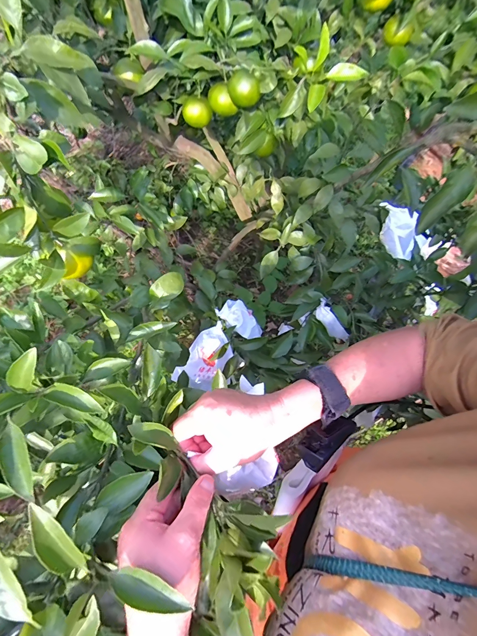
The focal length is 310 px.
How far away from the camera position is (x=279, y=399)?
314mm

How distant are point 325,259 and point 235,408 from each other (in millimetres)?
537

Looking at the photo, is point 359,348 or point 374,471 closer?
point 374,471

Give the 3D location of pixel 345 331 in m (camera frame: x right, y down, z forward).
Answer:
(0.245, 0.032, 0.719)

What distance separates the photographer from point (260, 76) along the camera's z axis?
1.886 ft

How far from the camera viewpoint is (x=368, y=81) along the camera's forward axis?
2.650 ft

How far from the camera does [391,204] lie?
2.550 ft

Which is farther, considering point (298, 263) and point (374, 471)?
point (298, 263)

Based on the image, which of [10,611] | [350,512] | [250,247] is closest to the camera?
[10,611]

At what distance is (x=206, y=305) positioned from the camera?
79.4cm

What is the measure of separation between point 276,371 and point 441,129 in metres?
0.49

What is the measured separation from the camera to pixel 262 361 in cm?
69.2

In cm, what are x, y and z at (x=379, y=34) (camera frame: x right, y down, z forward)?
(32.9, -66.3, 73.1)

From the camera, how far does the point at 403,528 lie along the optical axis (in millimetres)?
231

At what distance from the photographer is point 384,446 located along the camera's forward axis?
11.45 inches

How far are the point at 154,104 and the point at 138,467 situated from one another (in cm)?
69.9

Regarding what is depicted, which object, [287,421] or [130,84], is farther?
[130,84]

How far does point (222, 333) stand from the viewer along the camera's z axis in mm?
779

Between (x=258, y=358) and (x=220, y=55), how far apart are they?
0.62 m

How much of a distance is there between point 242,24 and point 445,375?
67.1 cm

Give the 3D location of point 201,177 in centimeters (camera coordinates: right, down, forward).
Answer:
(-12.1, -46.2, 102.7)

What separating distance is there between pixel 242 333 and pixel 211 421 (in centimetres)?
49.4

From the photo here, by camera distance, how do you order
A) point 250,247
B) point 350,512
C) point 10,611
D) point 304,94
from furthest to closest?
point 250,247
point 304,94
point 350,512
point 10,611
